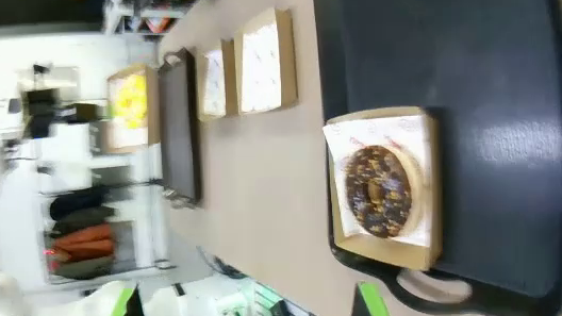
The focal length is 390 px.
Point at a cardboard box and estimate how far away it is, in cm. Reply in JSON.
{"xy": [270, 29], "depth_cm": 53.2}
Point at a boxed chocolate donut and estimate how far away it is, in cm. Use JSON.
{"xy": [383, 167], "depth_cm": 35.4}
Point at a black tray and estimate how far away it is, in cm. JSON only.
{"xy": [441, 20], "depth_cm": 29.8}
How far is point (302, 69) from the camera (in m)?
0.508
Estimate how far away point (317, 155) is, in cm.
50.4
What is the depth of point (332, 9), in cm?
41.8
